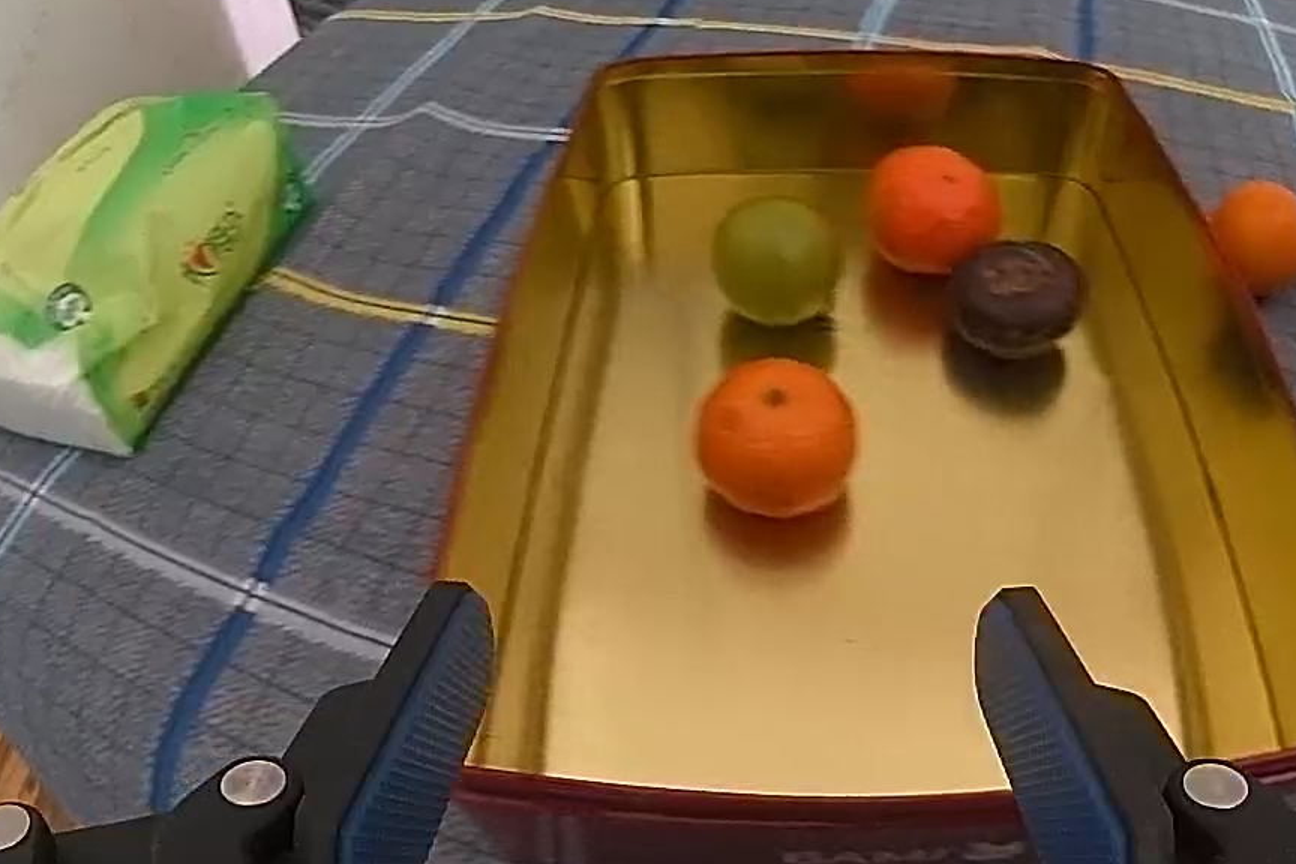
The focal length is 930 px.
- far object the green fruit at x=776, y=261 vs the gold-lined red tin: green fruit
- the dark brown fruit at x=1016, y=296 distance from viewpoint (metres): 0.246
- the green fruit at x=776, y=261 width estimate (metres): 0.037
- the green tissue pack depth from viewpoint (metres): 0.246
